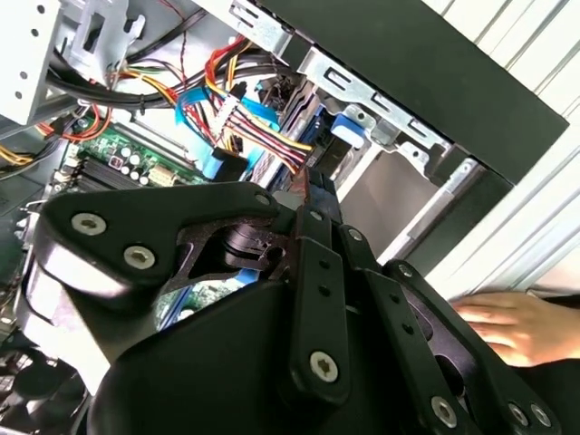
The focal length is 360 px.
[request] Please tell me the depth of point 53,60 as seen from the camera.
[reply] 19.8 centimeters
[request] Estimate how far point 271,103 lies from point 543,285 in the physical scene.
[reply] 39.7 centimeters
[request] From where the camera stands, is point 543,285 or point 352,322 closer?
[reply] point 352,322
[request] How far is point 72,314 from me, looking through this camera?
[reply] 6.7 centimeters
[request] Is the gap between the camera and point 271,103 smaller than 20 centimeters? True or false?
[reply] false
[request] Tell which is farther away: point 202,197 or point 112,91.
[reply] point 112,91
[request] Measure how far point 352,322 and point 53,60 are from each other.
[reply] 21.6 centimeters
